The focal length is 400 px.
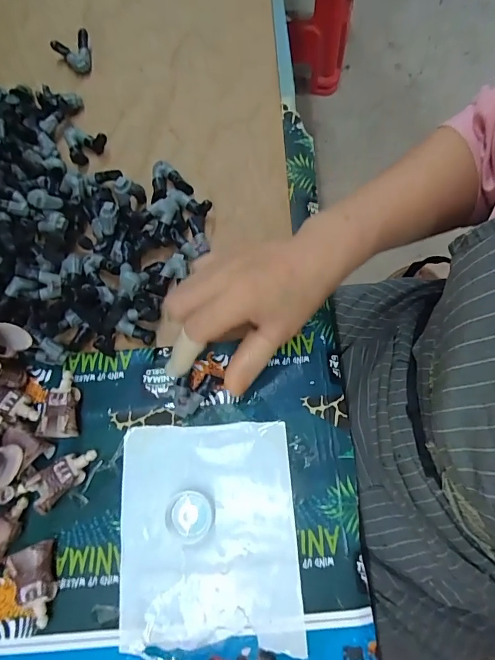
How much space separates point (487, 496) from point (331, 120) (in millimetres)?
1328

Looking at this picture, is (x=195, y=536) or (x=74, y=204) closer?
(x=195, y=536)

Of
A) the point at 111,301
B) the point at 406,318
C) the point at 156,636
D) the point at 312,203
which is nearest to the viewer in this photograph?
the point at 156,636

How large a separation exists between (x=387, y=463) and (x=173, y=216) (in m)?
0.271

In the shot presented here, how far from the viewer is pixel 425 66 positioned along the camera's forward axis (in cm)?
133.4

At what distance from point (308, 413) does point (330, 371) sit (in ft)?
0.122

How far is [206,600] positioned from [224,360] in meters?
0.165

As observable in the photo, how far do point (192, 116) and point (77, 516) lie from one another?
36.7cm

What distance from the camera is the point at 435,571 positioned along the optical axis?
0.332 metres

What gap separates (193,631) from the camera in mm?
264

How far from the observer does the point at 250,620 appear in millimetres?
265

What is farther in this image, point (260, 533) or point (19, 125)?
point (19, 125)

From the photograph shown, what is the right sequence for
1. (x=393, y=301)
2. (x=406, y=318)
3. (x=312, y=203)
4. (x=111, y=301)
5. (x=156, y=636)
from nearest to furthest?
(x=156, y=636) → (x=111, y=301) → (x=312, y=203) → (x=406, y=318) → (x=393, y=301)

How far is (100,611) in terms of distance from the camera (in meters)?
0.270

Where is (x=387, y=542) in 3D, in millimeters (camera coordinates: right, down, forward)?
(122, 186, 353)

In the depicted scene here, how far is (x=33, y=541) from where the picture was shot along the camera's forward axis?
284 millimetres

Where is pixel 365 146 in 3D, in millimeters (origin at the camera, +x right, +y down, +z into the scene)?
(365, -568, 1251)

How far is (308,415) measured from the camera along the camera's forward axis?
0.994 ft

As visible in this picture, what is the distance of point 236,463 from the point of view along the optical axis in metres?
0.295

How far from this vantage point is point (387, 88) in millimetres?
1293

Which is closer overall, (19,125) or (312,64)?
(19,125)

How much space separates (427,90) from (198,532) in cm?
151.8

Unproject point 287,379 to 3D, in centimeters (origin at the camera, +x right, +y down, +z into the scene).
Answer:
(3.1, 3.8, 31.3)
